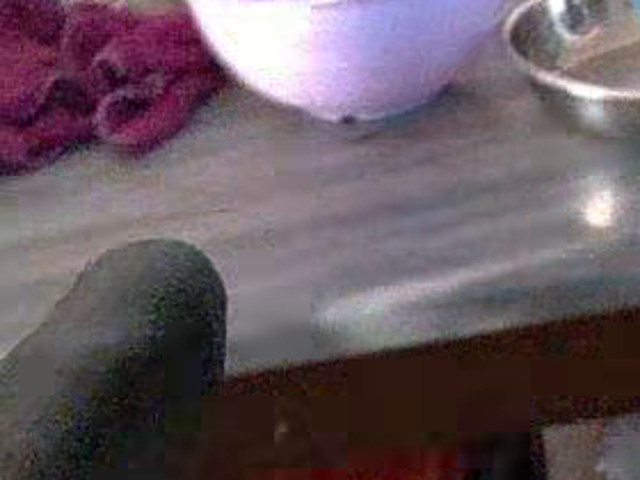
Operator: If I'm looking through this camera, how far away is point [632, 138]?
[a] 16.2 centimetres [b] 4.2 centimetres [c] 31.8 centimetres [d] 8.3 centimetres
Robot: c
Operator: If I'm looking through this camera, how far away is point [46, 337]?
[a] 8.3 centimetres [b] 13.3 centimetres
Robot: a
Operator: If I'm looking through this camera, how far away is point [94, 300]?
[a] 8.9 centimetres [b] 2.7 centimetres [c] 4.9 centimetres [d] 1.5 centimetres
Robot: a
Operator: If I'm looking through this camera, how far away is point [382, 316]?
[a] 27.7 centimetres [b] 14.3 centimetres
Robot: a
Operator: If I'm looking through this camera, how far away is point [204, 179]?
[a] 37.2 centimetres [b] 74.4 centimetres
Robot: a
Operator: If I'm looking through this camera, how far away is point [472, 28]?
[a] 17.1 centimetres [b] 35.5 centimetres
Robot: b
Operator: Point [508, 145] — depth?
[a] 18.9 centimetres [b] 34.6 centimetres [c] 63.2 centimetres
Robot: b
